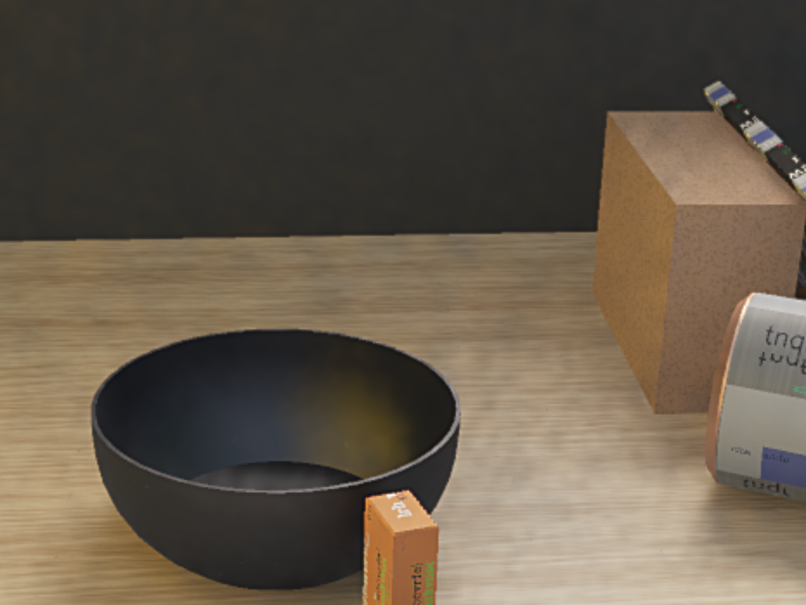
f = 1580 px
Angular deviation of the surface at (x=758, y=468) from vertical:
24 deg
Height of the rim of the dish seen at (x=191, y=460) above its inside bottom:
1.9 inches
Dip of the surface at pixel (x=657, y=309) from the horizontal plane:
89 deg
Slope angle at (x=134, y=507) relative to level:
78 deg
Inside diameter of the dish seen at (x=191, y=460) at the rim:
4.9 inches
